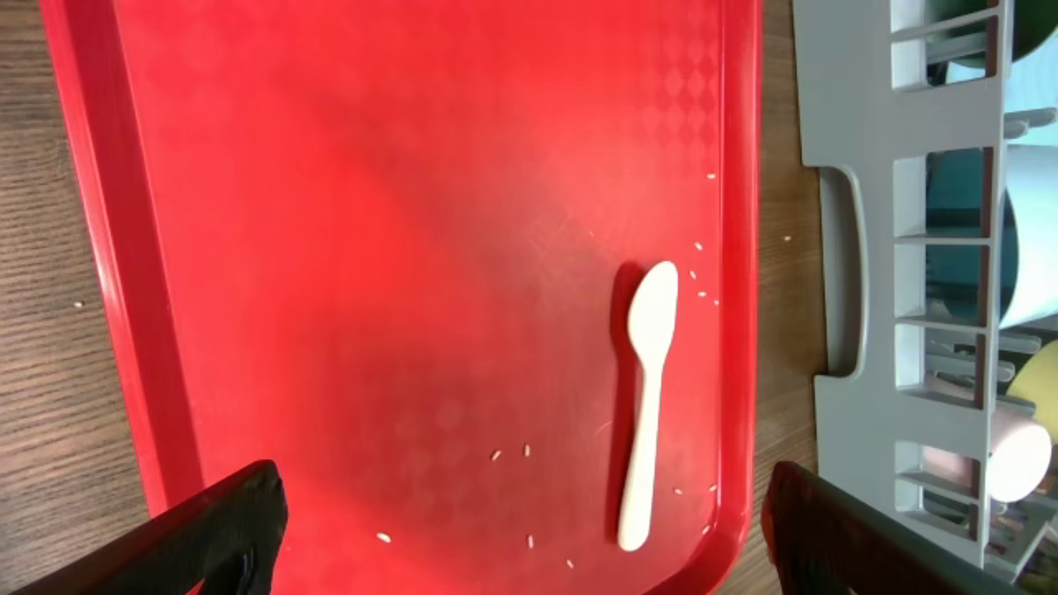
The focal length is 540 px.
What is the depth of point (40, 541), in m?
0.161
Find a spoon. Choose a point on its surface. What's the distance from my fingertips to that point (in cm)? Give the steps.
Where the fingertips would meet: at (524, 489), depth: about 9.5 cm
Spoon: at (652, 314), depth: about 27.4 cm
Ahead = object depth - fingertip depth = 27.4 - 9.5 = 17.9 cm
Right of the fingertips: about 6.3 cm
Down from the fingertips: about -2.6 cm
Total distance = sqrt(ahead^2 + right^2 + down^2) = sqrt(17.9^2 + 6.3^2 + (-2.6)^2) = 19.2 cm
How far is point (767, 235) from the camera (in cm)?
34.2
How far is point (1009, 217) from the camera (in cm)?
28.0
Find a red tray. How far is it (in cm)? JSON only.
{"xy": [394, 179], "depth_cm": 20.4}
